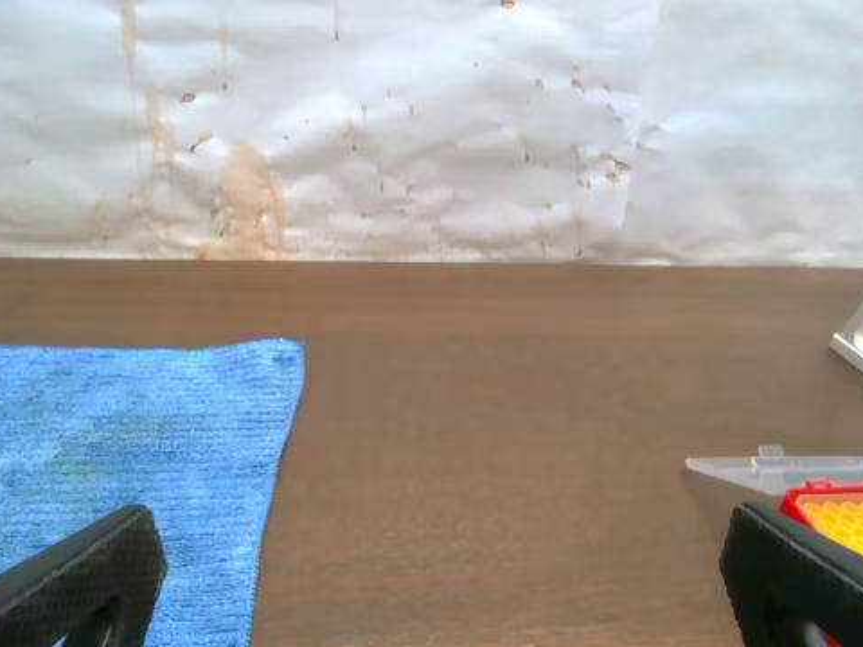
Compute the lateral displacement of the cloth seen at (27, 437) from the center of the fingertips. In centimeters, please.
=> left: 25.3 centimeters
Distance the end effector must still advance to come level with the cloth seen at (27, 437)? In centimeters, please.
=> 19.3 centimeters
